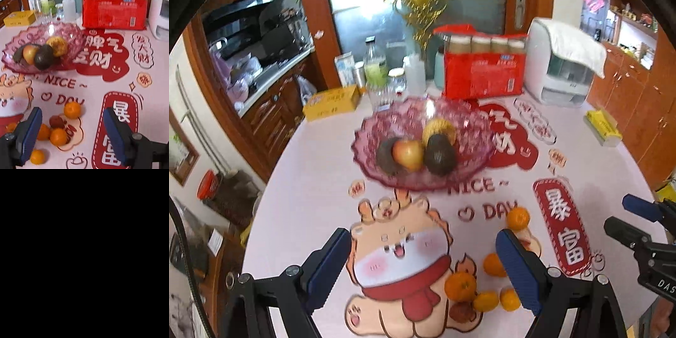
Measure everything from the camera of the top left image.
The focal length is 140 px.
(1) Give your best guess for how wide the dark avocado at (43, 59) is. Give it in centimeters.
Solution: 7.0 cm
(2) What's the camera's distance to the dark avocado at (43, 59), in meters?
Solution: 0.366 m
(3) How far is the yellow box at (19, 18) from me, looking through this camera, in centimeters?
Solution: 63.5 cm
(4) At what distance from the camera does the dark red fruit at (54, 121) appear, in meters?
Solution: 0.282 m
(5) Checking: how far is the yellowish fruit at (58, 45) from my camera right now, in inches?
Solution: 16.3 in
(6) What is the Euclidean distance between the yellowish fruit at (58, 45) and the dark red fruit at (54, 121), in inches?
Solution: 9.3 in
